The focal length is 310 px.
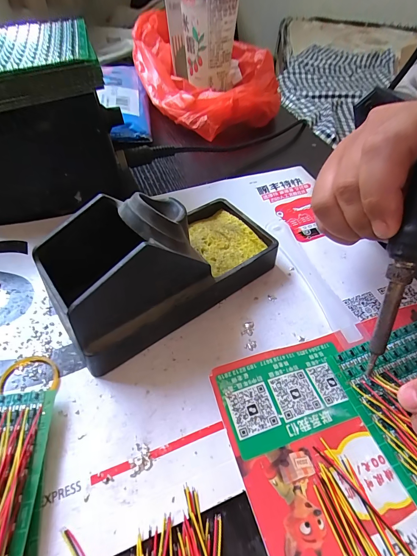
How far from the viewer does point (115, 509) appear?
0.143 m

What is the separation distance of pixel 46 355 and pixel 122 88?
1.131 ft

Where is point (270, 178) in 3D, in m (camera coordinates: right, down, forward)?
(0.064, -0.102, 0.315)

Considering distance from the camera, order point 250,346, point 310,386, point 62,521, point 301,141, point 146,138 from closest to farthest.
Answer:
point 62,521, point 310,386, point 250,346, point 146,138, point 301,141

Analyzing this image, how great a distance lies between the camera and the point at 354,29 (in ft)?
4.147

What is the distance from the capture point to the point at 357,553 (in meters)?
0.131

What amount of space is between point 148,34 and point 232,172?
24.7 cm

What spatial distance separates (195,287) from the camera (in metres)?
0.199

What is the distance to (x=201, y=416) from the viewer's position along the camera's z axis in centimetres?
16.9

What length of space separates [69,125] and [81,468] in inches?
8.84

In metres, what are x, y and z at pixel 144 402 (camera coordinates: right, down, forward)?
(-0.036, 0.070, 0.174)

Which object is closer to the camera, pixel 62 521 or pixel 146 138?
pixel 62 521

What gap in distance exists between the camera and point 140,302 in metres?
0.178

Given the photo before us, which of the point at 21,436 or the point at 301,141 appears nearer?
the point at 21,436

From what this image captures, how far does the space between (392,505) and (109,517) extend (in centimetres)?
13.2

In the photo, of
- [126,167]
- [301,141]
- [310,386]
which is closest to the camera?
[310,386]

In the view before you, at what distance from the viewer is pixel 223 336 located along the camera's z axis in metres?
0.203

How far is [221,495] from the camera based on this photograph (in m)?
0.146

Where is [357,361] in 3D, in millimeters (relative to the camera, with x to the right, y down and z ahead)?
(90, 51, 185)

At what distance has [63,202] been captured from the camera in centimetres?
26.9

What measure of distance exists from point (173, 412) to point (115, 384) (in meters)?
0.038

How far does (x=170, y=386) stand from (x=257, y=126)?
0.339m

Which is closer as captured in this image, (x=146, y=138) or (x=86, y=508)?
(x=86, y=508)
